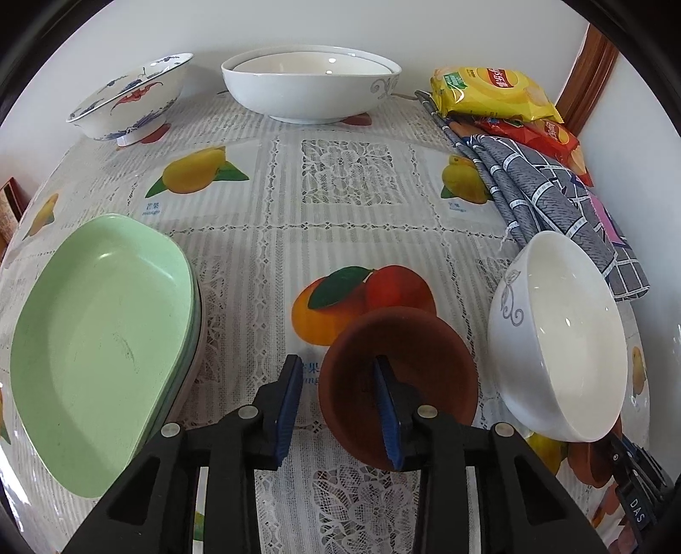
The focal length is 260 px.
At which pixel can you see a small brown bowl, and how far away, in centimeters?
[417, 354], 11.7 centimeters

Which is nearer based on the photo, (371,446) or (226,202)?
(371,446)

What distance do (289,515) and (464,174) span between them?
29.7 centimetres

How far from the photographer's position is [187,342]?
0.086 metres

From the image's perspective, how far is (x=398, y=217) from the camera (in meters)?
0.180

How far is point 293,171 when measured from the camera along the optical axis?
0.190 metres

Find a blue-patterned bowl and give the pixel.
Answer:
(128, 98)

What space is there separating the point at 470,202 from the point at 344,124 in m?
0.154

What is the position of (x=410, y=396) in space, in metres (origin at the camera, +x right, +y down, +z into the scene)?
(0.026, 0.035, 0.084)

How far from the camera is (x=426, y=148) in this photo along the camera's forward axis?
8.75 inches

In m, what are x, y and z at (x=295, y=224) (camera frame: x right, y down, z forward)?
(-0.027, -0.048, 0.167)

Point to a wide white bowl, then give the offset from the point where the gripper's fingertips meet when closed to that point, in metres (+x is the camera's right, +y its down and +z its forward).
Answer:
(311, 85), offset (-0.020, -0.208, 0.033)

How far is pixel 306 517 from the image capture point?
3.70 inches

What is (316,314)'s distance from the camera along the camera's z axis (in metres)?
0.141

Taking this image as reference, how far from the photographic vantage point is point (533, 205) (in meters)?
0.165

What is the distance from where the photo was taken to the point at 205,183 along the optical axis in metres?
0.175

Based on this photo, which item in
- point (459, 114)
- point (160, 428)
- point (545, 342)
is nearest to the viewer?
point (160, 428)

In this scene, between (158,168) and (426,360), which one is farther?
(158,168)

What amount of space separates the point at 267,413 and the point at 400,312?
0.231 feet

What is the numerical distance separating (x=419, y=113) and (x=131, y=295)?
0.380m
